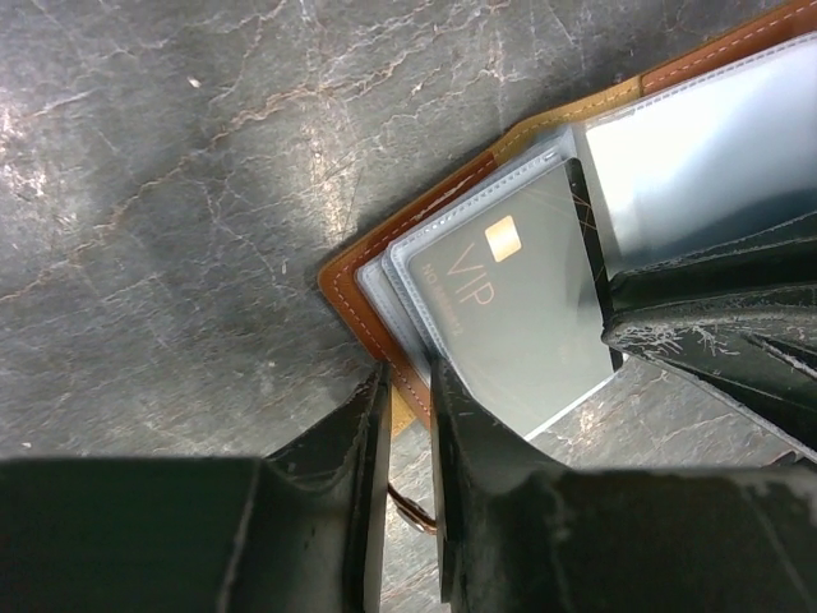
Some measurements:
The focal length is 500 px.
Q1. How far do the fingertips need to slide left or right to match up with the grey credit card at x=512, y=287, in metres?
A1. right 0.030

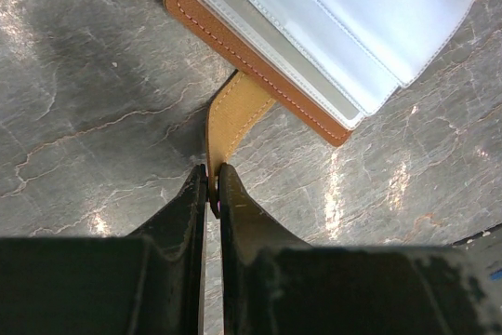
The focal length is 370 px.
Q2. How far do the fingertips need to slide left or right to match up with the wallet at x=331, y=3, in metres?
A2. right 0.040

